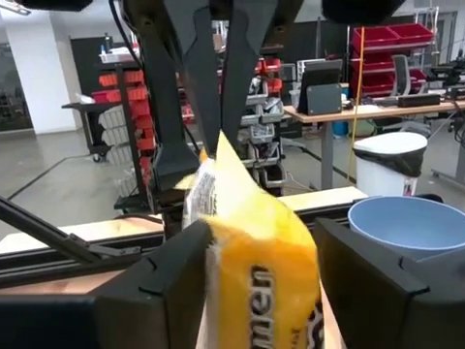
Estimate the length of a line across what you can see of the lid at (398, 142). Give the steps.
Real size ~ 45.7 cm
Edges: (353, 147), (427, 139)
Size in the image = sqrt((427 - 353)**2 + (147 - 139)**2) = 74 px
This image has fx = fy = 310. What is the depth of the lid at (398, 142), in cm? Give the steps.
Depth = focal length * real size / size in the image = 310 * 45.7 / 74 = 191.4 cm
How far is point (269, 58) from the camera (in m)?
2.004
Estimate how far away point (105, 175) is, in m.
3.472
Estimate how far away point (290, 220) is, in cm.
8.8
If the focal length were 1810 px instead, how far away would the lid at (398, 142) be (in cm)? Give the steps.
Depth = focal length * real size / size in the image = 1810 * 45.7 / 74 = 1117.8 cm
